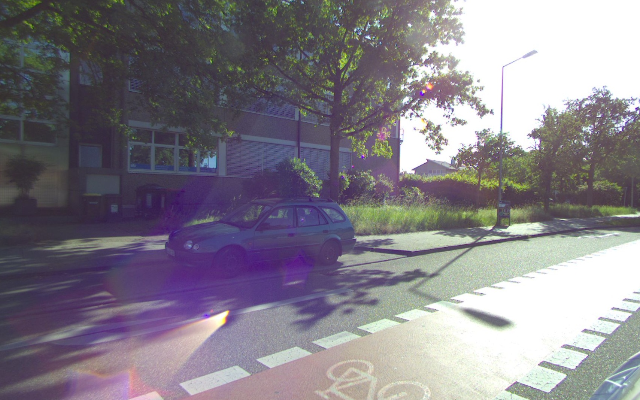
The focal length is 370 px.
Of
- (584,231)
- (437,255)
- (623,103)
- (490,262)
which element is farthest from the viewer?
(623,103)

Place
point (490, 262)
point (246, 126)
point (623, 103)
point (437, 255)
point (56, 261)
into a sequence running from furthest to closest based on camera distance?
point (623, 103)
point (246, 126)
point (437, 255)
point (490, 262)
point (56, 261)

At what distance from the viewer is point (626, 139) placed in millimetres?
32264

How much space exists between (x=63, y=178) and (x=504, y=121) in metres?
21.5

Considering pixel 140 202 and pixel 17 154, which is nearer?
pixel 17 154

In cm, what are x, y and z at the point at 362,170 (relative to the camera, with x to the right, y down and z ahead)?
(288, -191, 2507)

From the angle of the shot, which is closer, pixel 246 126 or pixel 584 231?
pixel 584 231

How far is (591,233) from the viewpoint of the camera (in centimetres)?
1669

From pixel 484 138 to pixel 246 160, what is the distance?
49.1ft

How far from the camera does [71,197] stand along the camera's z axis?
1520 centimetres

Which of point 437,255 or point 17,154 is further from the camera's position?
point 17,154

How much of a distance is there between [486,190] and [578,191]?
1476 inches

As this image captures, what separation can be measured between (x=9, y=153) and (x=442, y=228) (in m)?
16.7

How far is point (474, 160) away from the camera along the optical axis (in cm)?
2271

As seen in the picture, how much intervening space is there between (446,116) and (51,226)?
16.8 m

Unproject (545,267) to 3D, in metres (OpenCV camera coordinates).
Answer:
(4.94, 1.43, 8.17)

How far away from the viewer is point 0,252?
7509 mm

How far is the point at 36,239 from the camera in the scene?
886 cm

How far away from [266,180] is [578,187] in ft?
217

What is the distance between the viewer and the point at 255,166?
22429 millimetres

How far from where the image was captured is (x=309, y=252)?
7982 millimetres

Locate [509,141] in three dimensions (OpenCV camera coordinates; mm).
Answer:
(11504, -3458, 22582)

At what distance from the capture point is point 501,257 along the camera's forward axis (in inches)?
377
